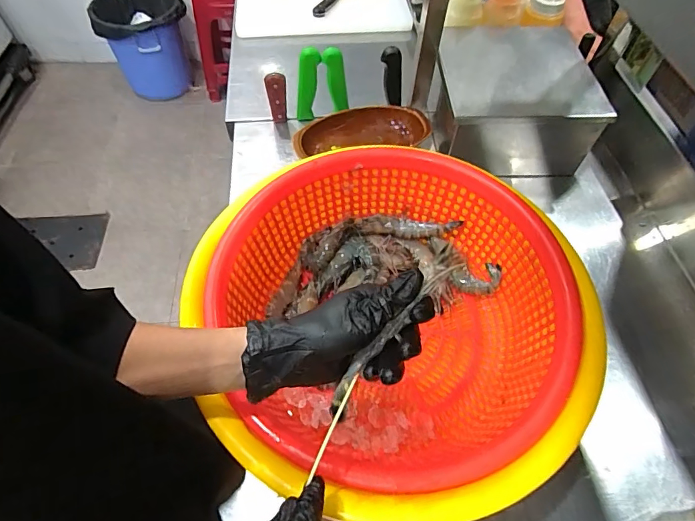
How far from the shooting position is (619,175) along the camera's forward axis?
2.782 feet

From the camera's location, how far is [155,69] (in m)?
1.875

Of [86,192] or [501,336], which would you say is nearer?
[501,336]

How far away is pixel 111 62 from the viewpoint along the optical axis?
2168 millimetres

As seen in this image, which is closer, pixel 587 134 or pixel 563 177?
pixel 587 134

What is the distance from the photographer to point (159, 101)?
2037 mm

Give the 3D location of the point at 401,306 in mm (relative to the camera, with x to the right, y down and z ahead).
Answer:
(41, 35, 325)

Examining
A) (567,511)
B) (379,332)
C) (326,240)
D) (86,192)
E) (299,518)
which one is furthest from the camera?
(86,192)

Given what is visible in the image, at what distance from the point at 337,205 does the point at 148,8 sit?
188.3 centimetres

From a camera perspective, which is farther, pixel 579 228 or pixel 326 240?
pixel 579 228

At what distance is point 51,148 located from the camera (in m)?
1.848

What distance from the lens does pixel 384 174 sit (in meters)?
0.559

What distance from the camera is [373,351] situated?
0.331 meters

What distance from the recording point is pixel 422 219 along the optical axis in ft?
1.982

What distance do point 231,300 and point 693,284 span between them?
0.668m

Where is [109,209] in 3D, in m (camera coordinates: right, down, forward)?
(-0.959, -0.205, 1.712)

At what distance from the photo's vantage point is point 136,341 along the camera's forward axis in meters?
0.331

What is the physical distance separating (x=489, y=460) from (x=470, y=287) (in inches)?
9.57

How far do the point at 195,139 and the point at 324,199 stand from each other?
1636 mm

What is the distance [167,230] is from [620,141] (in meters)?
1.645

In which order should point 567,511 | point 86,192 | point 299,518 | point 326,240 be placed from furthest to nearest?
1. point 86,192
2. point 326,240
3. point 567,511
4. point 299,518

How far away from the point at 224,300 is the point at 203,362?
5.94 inches

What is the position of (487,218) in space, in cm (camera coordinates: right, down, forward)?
(17.8, -5.3, 54.0)
